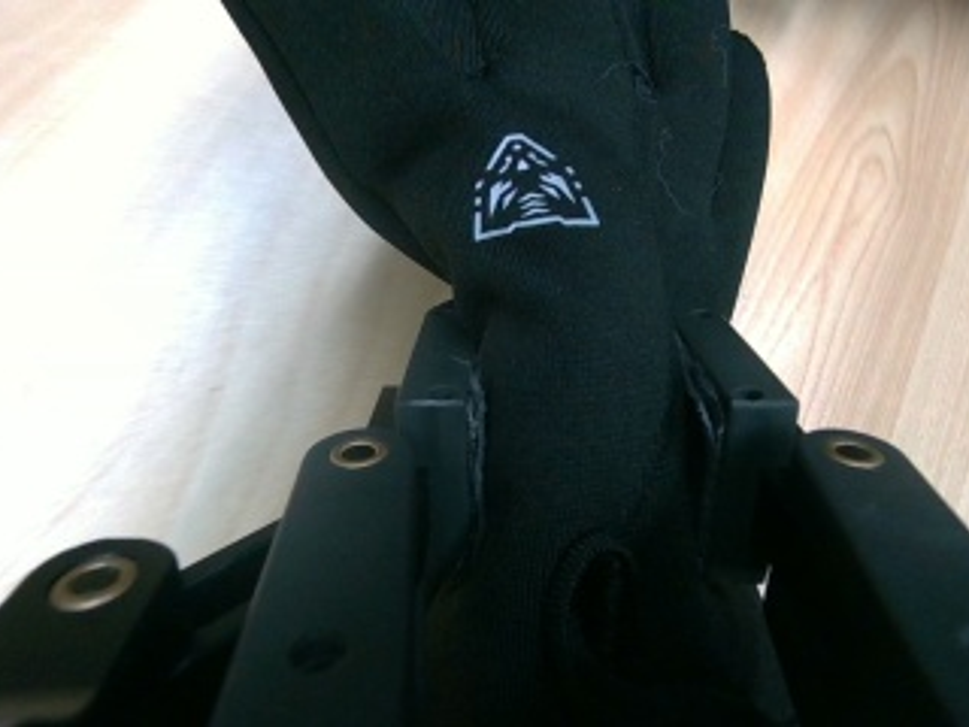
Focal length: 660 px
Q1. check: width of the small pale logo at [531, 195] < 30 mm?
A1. yes

